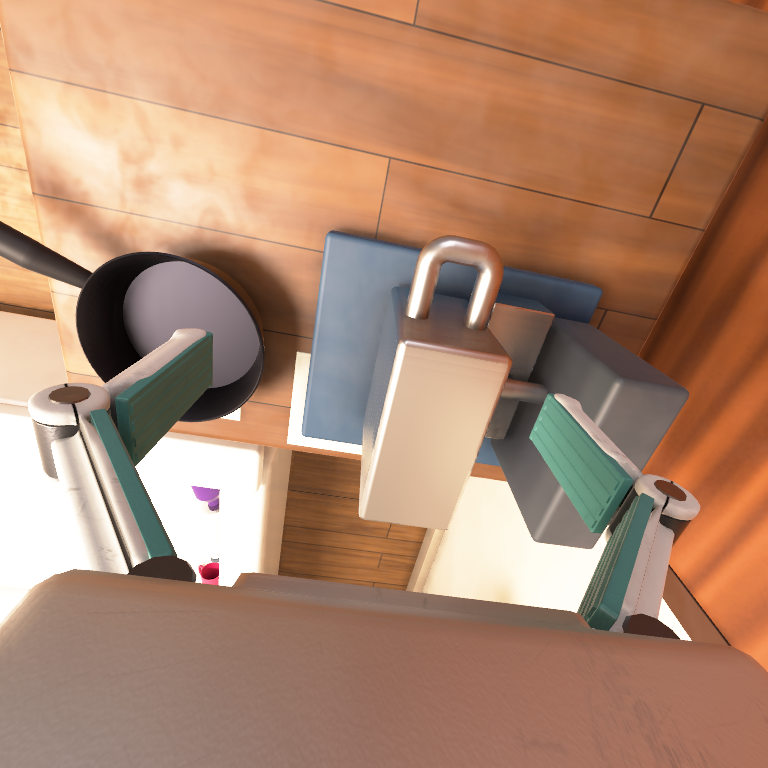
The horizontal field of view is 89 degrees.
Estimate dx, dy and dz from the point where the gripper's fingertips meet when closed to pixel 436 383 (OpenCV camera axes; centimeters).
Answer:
(3.1, -0.2, 5.4)

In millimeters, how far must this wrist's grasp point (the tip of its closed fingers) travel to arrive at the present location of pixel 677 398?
187

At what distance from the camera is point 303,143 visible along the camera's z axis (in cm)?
29.9

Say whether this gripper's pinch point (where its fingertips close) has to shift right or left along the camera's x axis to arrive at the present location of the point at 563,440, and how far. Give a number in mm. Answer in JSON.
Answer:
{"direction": "right", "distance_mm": 72}

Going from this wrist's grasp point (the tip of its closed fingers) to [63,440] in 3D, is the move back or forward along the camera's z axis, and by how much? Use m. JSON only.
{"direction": "back", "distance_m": 0.075}

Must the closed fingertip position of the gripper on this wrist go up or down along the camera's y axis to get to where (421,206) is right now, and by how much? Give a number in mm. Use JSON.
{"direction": "up", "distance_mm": 147}

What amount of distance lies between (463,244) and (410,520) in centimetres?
18.6

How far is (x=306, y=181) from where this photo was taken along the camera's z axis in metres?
0.311

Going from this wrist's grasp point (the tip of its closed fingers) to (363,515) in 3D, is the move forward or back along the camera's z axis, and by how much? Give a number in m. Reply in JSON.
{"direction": "forward", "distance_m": 0.102}

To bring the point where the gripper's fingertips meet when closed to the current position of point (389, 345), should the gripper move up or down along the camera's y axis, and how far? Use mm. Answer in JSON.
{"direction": "up", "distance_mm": 27}

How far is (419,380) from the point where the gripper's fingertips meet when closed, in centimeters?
5.7

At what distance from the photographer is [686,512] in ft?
0.369

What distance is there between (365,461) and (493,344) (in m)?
0.126

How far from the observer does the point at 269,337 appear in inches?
14.59

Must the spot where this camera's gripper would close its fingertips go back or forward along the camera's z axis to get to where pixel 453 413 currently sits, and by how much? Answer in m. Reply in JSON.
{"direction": "forward", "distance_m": 0.064}

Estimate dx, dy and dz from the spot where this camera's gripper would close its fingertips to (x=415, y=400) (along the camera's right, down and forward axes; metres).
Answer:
(0.019, 0.008, 0.059)

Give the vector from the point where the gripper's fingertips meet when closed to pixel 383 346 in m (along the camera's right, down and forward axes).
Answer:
(0.000, -0.031, 0.131)

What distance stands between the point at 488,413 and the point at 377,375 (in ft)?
0.345

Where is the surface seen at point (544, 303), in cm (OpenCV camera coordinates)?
(13.8, -6.9, 33.7)

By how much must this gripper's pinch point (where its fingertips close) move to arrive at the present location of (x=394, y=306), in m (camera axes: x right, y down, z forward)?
(0.008, -0.056, 0.105)
